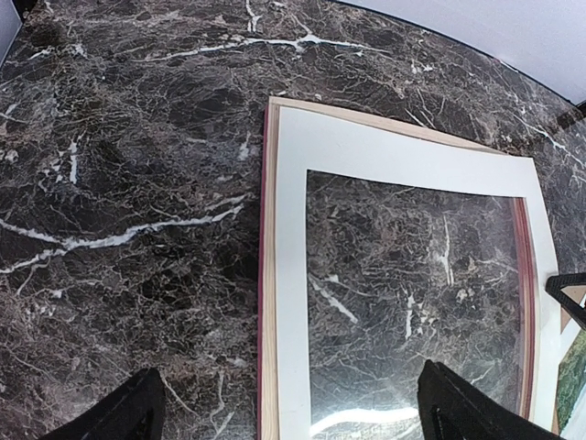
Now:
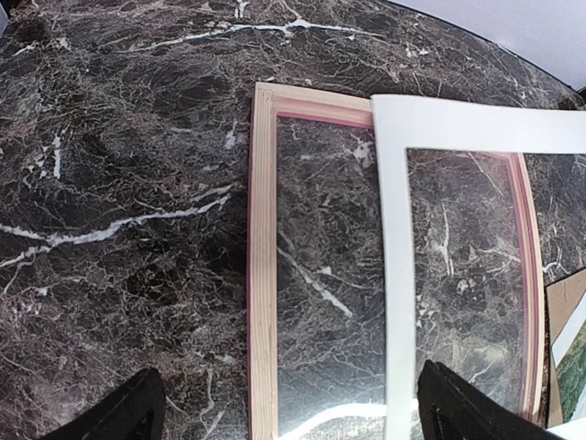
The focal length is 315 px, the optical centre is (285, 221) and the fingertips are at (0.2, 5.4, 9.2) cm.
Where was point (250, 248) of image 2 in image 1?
[263, 256]
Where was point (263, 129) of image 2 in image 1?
[276, 142]
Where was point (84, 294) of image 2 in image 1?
[99, 297]
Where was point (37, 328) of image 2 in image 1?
[50, 329]
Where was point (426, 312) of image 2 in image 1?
[427, 319]
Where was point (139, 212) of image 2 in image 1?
[155, 219]
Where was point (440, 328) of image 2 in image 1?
[440, 335]
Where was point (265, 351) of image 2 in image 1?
[276, 355]
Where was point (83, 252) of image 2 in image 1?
[99, 256]
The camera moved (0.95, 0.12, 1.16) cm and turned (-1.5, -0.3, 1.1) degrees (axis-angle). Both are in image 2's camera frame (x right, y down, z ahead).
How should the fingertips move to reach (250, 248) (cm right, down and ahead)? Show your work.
In image 1: (263, 256)
Lens distortion: small
Corrected for the turn = (263, 256) rotated by (1.5, 0.3, -1.1) degrees = (265, 248)
Disparity in x = 265 - 250 = 15 px
Pixels from centre = 265 - 285 = -20 px
Depth = (focal length * move right - pixels from centre * move ahead) / disparity = (315 * 0.95 - (-20) * 1.16) / 15 = (299.25 - (-23.2)) / 15 = 322.45 / 15 = 21.5 cm
Right of the camera = (x - centre x) * depth / focal length = (250 - 285) * 21.5 / 315 = -2.4 cm
Down from the camera = (y - centre y) * depth / focal length = (248 - 221) * 21.5 / 315 = 1.8 cm
Offset = (right, down, depth) - fingertips = (-2.4, 1.8, 21.5) - (0.2, 5.4, 9.2) = (-2.6, -3.6, 12.3) cm
Between the fingers? no
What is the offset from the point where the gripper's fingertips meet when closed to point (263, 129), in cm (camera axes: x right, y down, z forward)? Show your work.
In image 1: (276, 142)
Lens distortion: small
Corrected for the turn = (276, 142) rotated by (1.5, 0.3, -1.1) degrees = (276, 133)
Disparity in x = 276 - 263 = 13 px
Pixels from centre = 276 - 285 = -9 px
Depth = (focal length * move right - pixels from centre * move ahead) / disparity = (315 * 0.95 - (-9) * 1.16) / 13 = (299.25 - (-10.44)) / 13 = 309.69 / 13 = 23.8 cm
Right of the camera ~ -1.7 cm
Down from the camera ~ -7.1 cm
Offset = (right, down, depth) - fingertips = (-1.7, -7.1, 23.8) - (0.2, 5.4, 9.2) = (-1.9, -12.5, 14.6) cm
Between the fingers? no
